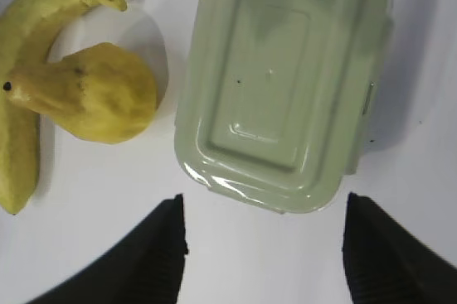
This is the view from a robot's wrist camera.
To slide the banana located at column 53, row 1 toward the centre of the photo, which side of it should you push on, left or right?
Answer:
Left.
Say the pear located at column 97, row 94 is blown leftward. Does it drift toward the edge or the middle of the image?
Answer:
The edge.
